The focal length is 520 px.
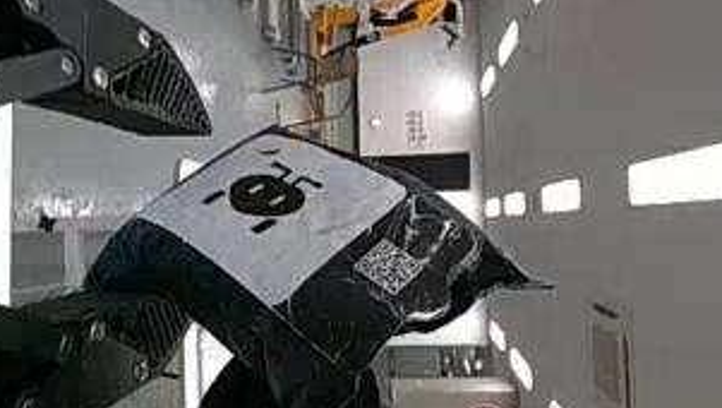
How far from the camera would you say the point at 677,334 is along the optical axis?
2.921 meters

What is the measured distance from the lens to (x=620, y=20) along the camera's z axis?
139.41 inches

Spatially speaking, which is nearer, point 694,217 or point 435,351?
point 694,217

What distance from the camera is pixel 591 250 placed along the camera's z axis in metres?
4.284

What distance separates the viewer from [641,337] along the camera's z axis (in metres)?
3.391

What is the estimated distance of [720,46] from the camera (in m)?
2.414

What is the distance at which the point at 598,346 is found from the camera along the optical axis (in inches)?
163.43

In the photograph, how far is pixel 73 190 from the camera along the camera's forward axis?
191.5 cm

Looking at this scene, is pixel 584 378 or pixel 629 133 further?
pixel 584 378

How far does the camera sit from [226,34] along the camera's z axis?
3.389 meters

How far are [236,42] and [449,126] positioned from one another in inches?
191.57

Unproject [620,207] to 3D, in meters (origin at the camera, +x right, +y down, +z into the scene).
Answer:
(1.865, 0.026, 3.669)

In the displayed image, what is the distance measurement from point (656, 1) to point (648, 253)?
61.00 inches

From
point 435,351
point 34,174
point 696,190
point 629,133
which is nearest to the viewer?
point 34,174

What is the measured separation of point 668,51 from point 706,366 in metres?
1.755

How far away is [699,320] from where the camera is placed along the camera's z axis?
2689 millimetres

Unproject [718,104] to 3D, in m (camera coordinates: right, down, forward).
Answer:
(1.742, -0.486, 2.456)

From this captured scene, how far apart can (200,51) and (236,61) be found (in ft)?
1.932

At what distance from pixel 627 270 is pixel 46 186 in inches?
137.18

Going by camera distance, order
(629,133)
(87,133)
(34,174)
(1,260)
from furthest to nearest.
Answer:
(629,133) > (87,133) > (34,174) > (1,260)

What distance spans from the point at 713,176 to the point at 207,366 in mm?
2519

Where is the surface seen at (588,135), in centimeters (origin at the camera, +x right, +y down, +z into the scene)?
(189.2, -56.9, 424.1)

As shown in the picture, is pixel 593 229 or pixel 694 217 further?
pixel 593 229
